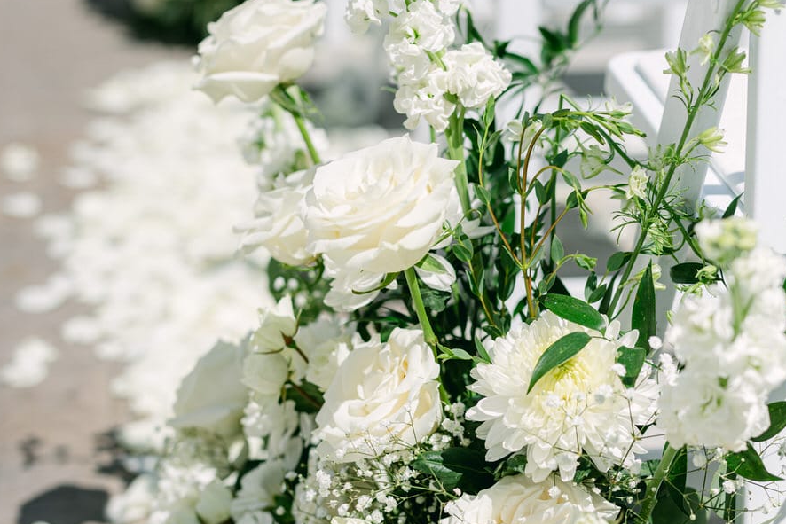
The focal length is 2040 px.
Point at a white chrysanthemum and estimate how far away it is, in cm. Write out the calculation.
Location: (559, 401)
Endpoints: (474, 379), (647, 422)
Size in pixels = √((647 − 474)² + (422 − 379)²) = 178 px
Physical size ≈ 10.1 cm
Distance from the camera = focal length × physical size ÷ size in pixels = 2040 × 10.1 ÷ 178 = 115.8 cm
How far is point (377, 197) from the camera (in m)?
1.16
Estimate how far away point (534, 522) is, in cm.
118.0
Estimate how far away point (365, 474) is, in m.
1.25
